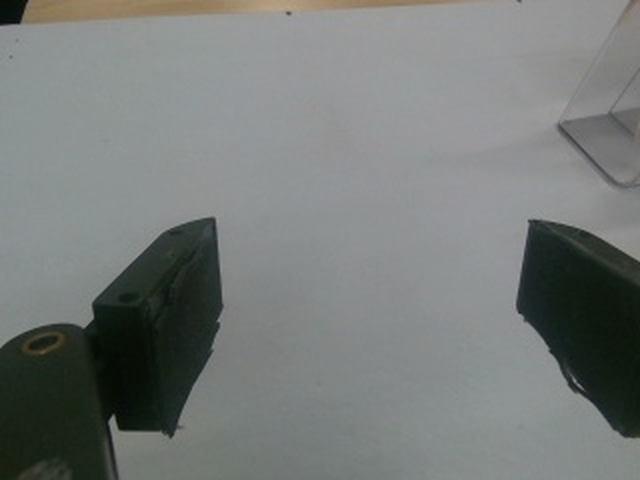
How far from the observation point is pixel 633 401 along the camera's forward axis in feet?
0.23

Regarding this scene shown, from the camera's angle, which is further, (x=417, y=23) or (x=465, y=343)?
(x=417, y=23)

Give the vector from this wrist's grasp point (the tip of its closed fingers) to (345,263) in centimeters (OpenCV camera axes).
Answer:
(-0.1, 0.4, 7.8)

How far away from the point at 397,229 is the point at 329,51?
15.8 centimetres

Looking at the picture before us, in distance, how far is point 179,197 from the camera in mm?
207

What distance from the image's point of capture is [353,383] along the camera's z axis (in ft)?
0.52

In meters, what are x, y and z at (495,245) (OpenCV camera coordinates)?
(0.082, 0.002, 0.201)

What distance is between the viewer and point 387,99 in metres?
0.27

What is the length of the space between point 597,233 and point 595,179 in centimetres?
4.1

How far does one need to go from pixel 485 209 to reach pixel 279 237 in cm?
10.3

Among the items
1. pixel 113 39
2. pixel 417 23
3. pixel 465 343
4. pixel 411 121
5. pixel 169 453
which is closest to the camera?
pixel 169 453

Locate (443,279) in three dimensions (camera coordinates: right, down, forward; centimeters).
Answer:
(5.3, 1.7, 18.8)

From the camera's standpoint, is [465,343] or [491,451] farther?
[465,343]

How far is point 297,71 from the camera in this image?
0.28 meters

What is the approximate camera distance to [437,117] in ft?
0.84

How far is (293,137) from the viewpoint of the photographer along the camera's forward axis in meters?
0.24

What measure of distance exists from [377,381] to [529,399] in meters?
0.06

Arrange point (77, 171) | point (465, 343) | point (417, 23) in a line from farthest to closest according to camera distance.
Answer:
point (417, 23), point (77, 171), point (465, 343)

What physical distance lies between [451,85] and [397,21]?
0.09 metres

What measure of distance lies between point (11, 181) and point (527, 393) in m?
0.24

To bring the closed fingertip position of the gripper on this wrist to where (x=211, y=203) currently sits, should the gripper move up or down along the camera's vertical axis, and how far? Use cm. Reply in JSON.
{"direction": "up", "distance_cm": 2.4}

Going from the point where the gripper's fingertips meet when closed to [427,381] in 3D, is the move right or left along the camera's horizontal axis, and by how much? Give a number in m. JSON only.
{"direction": "right", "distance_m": 0.028}

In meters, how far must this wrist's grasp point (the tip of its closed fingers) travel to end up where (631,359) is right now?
0.06

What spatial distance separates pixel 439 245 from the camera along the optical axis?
19.9cm

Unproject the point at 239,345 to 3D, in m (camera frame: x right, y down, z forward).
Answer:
(-0.031, 0.040, 0.164)

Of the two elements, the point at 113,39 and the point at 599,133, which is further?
the point at 113,39

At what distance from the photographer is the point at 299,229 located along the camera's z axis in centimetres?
20.0
